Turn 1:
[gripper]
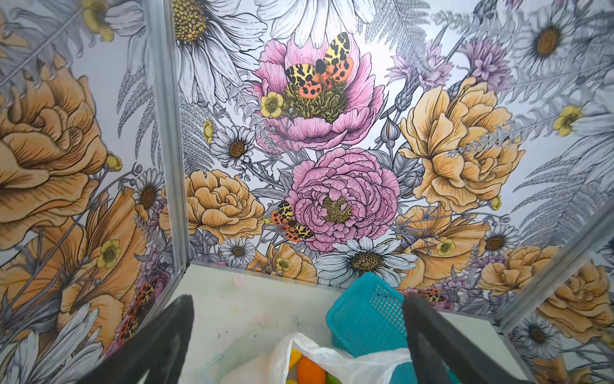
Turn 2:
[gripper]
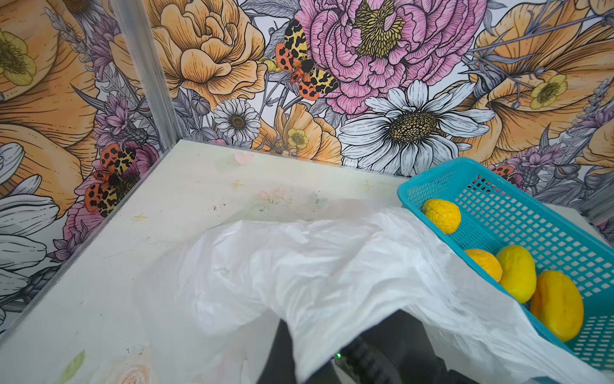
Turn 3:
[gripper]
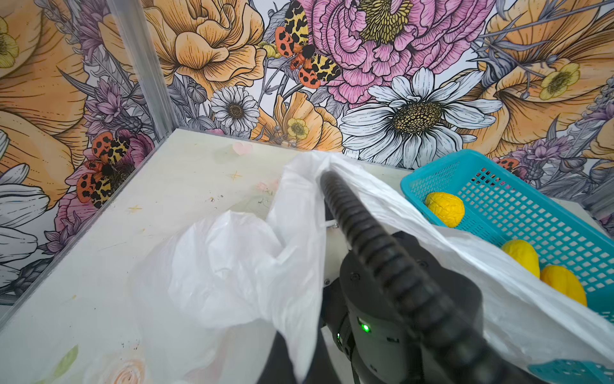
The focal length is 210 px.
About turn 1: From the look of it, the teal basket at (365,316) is 713 millimeters from the camera.
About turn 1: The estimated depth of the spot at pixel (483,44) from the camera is 460 millimeters.
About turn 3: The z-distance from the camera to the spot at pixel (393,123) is 529 millimeters.
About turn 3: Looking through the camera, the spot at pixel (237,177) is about 496 millimeters away.
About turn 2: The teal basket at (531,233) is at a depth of 430 millimeters.
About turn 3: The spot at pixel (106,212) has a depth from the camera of 401 millimeters.
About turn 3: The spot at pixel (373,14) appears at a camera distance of 396 millimeters.
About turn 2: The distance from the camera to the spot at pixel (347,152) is 600 millimeters.
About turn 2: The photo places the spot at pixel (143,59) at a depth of 477 millimeters.
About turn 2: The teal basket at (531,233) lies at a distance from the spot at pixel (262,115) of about 633 millimeters.
